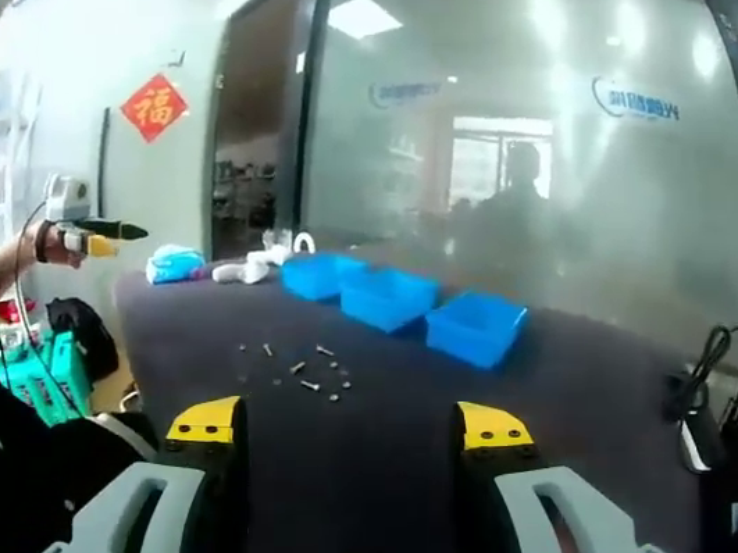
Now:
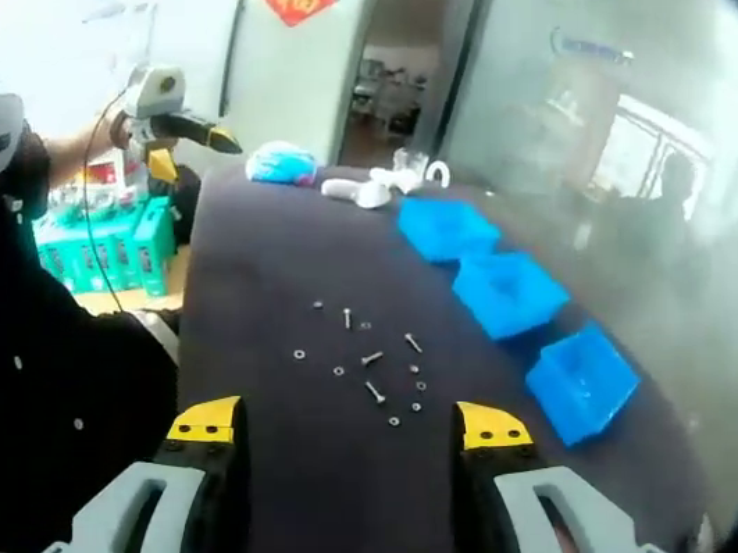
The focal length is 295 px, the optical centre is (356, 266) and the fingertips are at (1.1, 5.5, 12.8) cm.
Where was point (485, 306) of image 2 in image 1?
[372, 311]
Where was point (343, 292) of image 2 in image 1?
[259, 337]
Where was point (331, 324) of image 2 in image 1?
[257, 356]
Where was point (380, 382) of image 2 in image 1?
[311, 378]
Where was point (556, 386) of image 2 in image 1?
[456, 336]
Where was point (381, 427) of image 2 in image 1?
[326, 404]
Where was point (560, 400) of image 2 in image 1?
[465, 344]
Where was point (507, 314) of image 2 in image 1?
[392, 311]
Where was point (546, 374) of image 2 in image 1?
[443, 331]
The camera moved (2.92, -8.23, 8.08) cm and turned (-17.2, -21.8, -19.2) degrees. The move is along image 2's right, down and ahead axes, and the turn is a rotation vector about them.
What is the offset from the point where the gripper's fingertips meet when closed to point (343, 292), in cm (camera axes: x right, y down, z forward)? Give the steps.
In image 1: (259, 337)
Lens distortion: small
Without the rotation = (259, 337) rotated by (17.2, 21.8, 19.2) degrees = (372, 231)
Shift in y = 231 - 292 = -61 px
Pixels from centre = 231 - 266 = -35 px
Depth = (focal length * move down - pixels from centre * move ahead) / shift = (295 * (-8.23) - (-35) * 8.08) / (-61) = (-2427.85 - (-282.8)) / (-61) = -2145.05 / (-61) = 35.2 cm
Right of the camera ~ -1.4 cm
Down from the camera ~ 3.1 cm
Offset = (right, down, depth) - fingertips = (-1.4, 3.1, 35.2) - (1.1, 5.5, 12.8) = (-2.5, -2.4, 22.4) cm
Between the fingers? no
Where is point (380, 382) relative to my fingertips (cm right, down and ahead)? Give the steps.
In image 1: (311, 378)
Lens distortion: small
Without the rotation = (311, 378) rotated by (17.2, 21.8, 19.2) degrees = (405, 284)
Shift in y = 284 - 382 = -98 px
Pixels from centre = 284 - 266 = 18 px
Depth = (focal length * move down - pixels from centre * move ahead) / shift = (295 * (-8.23) - 18 * 8.08) / (-98) = (-2427.85 - 145.44) / (-98) = -2573.29 / (-98) = 26.3 cm
Right of the camera ~ 2.3 cm
Down from the camera ~ 10.9 cm
Offset = (right, down, depth) - fingertips = (2.3, 10.9, 26.3) - (1.1, 5.5, 12.8) = (1.2, 5.4, 13.5) cm
Between the fingers? no
